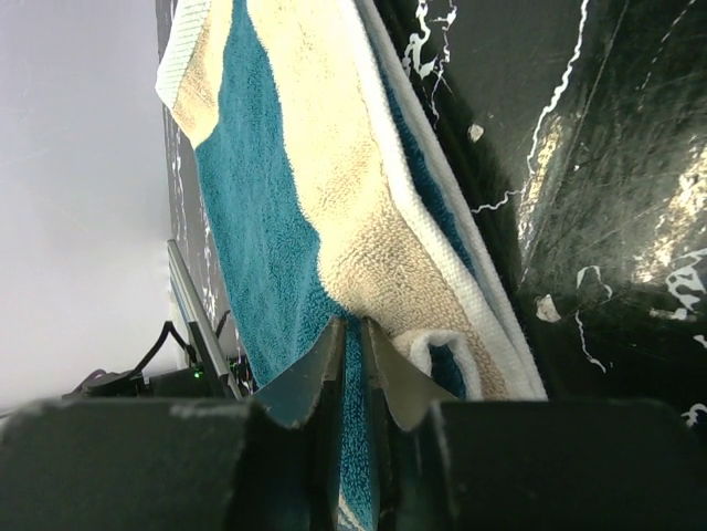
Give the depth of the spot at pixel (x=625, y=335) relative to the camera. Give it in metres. 0.087 m.
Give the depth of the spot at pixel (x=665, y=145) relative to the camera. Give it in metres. 0.076 m.
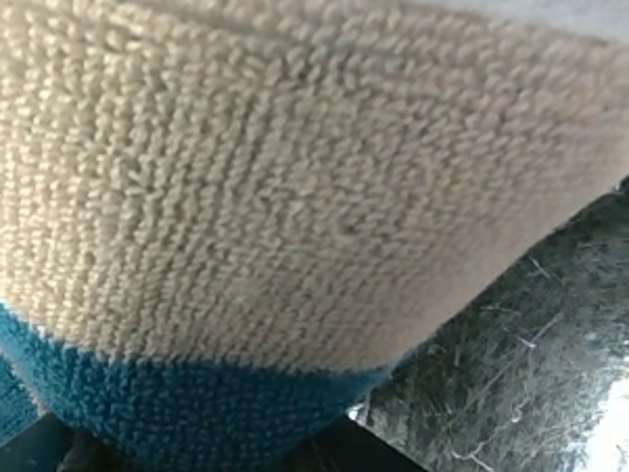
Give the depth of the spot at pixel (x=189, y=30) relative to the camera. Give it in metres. 0.062 m.
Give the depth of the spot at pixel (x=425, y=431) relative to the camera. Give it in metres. 0.192 m.
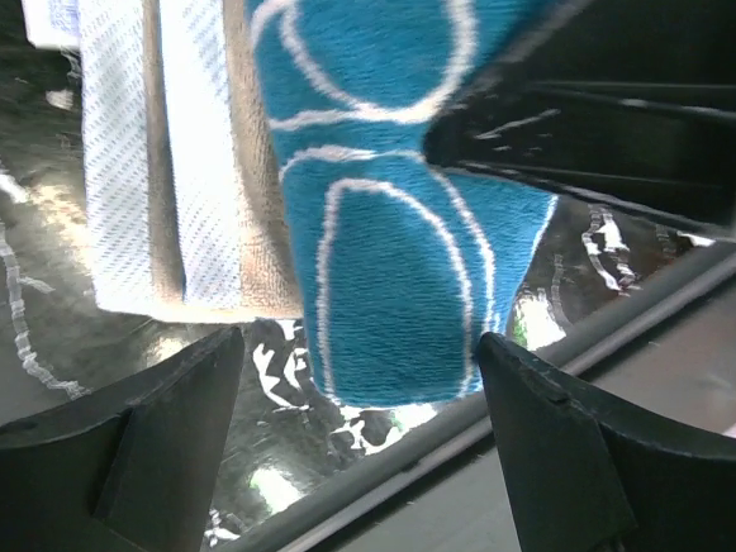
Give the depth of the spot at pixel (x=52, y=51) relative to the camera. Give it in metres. 0.150 m.
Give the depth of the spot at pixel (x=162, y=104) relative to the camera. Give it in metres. 0.139 m.
